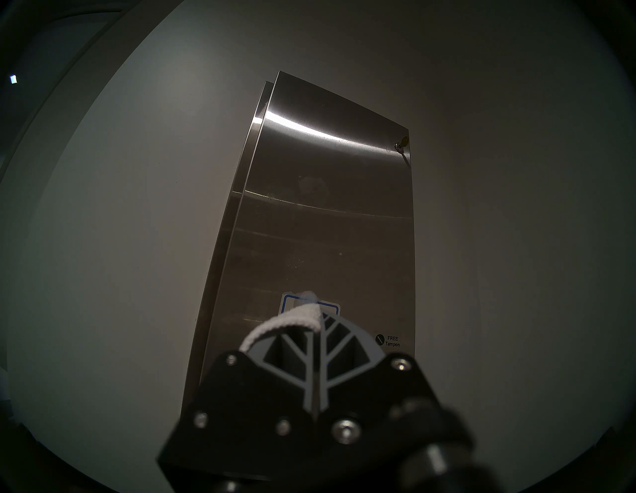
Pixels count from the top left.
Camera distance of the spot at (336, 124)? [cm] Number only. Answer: 43
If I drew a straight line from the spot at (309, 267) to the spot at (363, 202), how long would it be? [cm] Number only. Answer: 15
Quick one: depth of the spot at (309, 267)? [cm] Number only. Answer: 34
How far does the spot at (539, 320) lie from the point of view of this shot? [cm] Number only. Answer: 45
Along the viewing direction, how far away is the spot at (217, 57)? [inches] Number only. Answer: 17
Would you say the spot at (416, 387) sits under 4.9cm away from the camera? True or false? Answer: false
